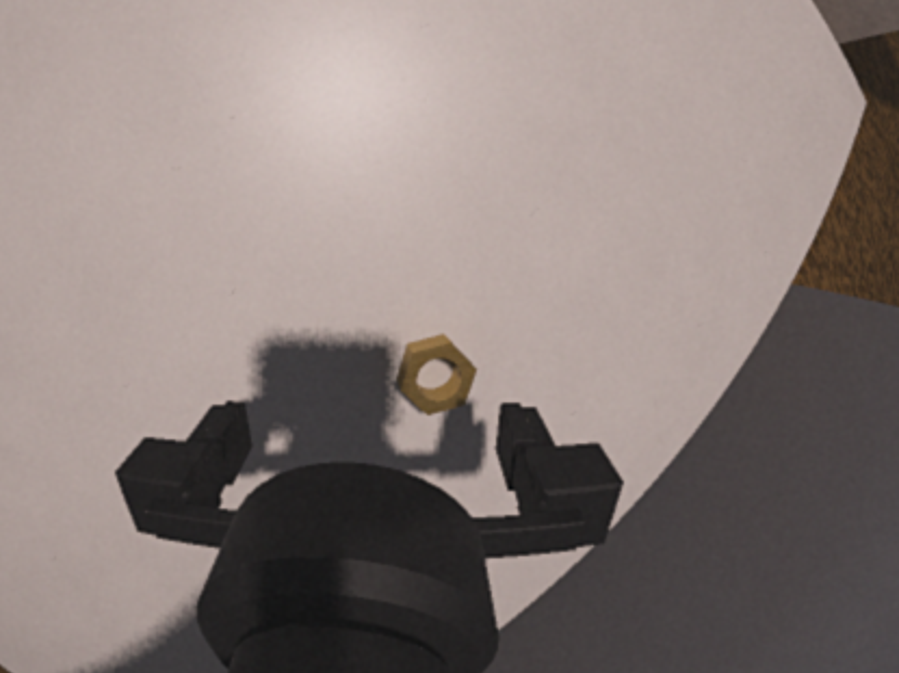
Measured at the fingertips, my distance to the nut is 3 inches.
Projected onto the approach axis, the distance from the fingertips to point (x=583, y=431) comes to 3 inches.
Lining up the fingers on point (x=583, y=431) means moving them 5 inches right and 2 inches down.
